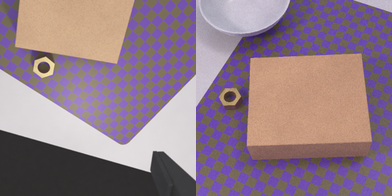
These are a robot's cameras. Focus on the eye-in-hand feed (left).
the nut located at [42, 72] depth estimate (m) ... 0.427
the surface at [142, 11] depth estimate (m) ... 0.426
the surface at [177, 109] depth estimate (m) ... 0.525
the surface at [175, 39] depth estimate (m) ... 0.458
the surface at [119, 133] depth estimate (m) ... 0.526
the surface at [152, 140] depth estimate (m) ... 0.549
